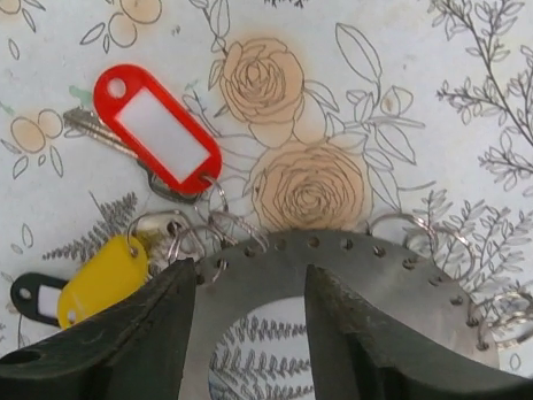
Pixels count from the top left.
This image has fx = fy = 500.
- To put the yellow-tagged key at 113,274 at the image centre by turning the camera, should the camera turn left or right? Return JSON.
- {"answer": "left"}
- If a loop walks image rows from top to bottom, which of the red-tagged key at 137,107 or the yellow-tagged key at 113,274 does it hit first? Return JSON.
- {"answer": "the red-tagged key"}
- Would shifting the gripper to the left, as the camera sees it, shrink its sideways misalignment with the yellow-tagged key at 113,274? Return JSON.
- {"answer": "yes"}
